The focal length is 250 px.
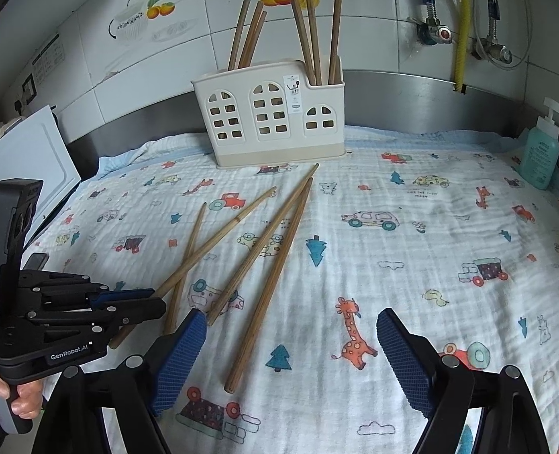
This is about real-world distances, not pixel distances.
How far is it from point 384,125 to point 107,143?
629 mm

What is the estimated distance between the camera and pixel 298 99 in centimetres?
27.7

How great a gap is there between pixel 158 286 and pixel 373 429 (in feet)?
0.677

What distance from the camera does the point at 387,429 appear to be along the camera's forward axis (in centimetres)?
9.5

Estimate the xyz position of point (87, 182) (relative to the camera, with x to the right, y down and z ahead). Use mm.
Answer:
(-471, -120, 467)

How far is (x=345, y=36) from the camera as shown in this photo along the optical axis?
0.324m

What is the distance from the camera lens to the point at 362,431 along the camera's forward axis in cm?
9.8

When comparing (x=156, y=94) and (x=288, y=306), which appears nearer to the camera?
(x=288, y=306)

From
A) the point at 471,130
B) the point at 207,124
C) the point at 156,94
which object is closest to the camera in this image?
the point at 207,124

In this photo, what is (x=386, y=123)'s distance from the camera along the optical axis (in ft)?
1.294

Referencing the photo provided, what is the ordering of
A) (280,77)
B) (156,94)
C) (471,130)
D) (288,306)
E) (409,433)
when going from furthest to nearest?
(156,94)
(471,130)
(280,77)
(288,306)
(409,433)

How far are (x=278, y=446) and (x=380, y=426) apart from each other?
0.060 m

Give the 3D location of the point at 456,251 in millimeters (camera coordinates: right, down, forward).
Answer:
(161, 19, 182)

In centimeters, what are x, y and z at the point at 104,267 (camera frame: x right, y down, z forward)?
(-20.7, 4.3, 23.5)

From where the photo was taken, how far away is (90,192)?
421 mm

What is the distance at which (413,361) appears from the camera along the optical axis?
0.223 feet

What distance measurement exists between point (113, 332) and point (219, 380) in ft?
0.254

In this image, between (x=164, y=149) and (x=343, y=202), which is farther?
(x=164, y=149)

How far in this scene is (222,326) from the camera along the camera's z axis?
16.6 cm

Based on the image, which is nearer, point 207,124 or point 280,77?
point 280,77

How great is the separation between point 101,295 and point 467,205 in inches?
14.63

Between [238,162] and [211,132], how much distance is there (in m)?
0.060

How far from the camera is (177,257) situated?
9.01 inches
